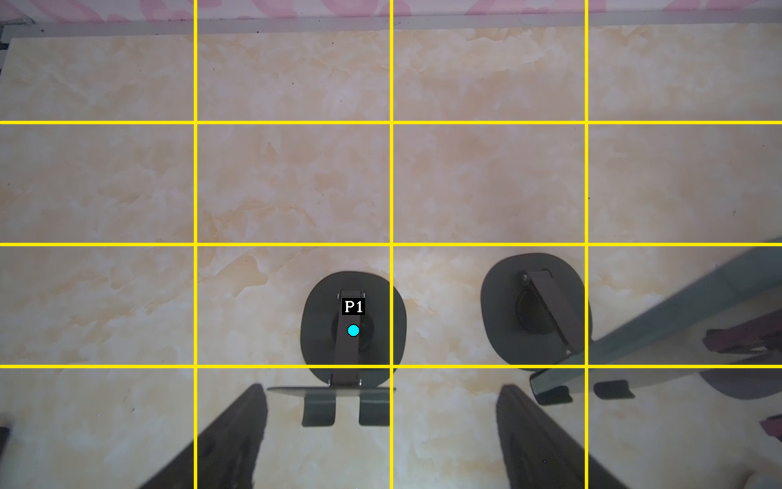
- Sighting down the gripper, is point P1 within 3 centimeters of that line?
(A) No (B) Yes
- (A)
